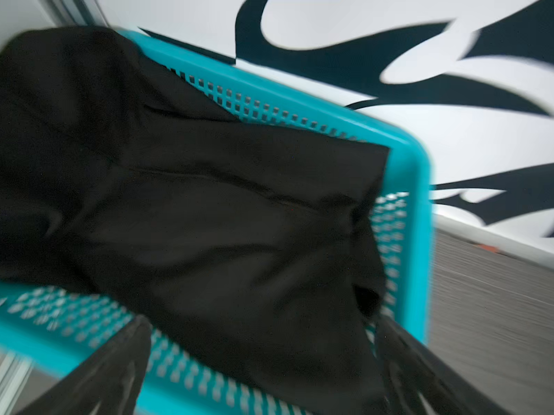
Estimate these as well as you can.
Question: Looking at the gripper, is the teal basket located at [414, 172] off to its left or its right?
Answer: For the teal basket located at [414, 172], it's right.

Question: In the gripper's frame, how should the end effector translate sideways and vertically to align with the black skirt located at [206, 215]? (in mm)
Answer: Shift 56 mm to the left and 45 mm down.

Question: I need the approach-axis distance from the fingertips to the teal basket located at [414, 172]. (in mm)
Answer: 149 mm.

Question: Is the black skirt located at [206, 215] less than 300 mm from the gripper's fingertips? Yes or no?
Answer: Yes.

